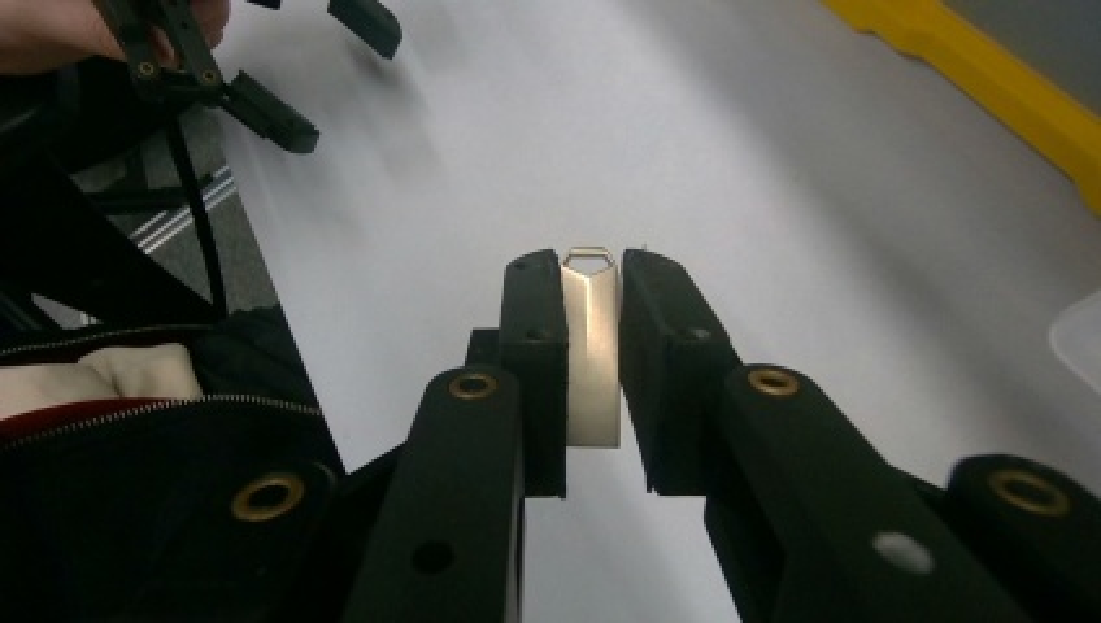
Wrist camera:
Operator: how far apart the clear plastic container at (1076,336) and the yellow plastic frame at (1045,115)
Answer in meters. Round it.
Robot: Approximately 0.08 m.
